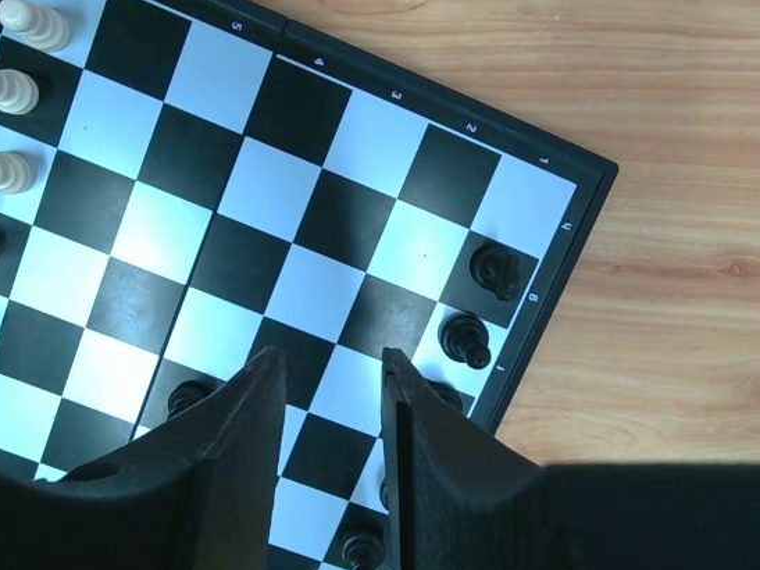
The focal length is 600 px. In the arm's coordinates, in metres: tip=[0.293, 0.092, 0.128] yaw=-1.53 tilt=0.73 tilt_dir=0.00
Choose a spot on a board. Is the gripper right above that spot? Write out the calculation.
Board: at (273, 193)
Spot straight below the gripper: (332, 302)
Gap right in the image ~ -0.023 m
Gap up in the image ~ 0.043 m
Image right, in the arm's axes = (cos(yaw), sin(yaw)) = (cos(-1.53), sin(-1.53)) = (0.041, -0.999)
Image up, in the arm's axes = (-sin(yaw), cos(yaw)) = (0.999, 0.041)
Move = gap right * image right + gap up * image up = -0.023 * (0.041, -0.999) + 0.043 * (0.999, 0.041) = (0.042, 0.025) m
Goal = tip + move = (0.293, 0.092) + (0.042, 0.025) = (0.335, 0.117) m
Distance to move = sqrt(0.042**2 + 0.025**2) = 0.049 m
Lined up (within 0.02 m)? 0.049 >= 0.02, so no
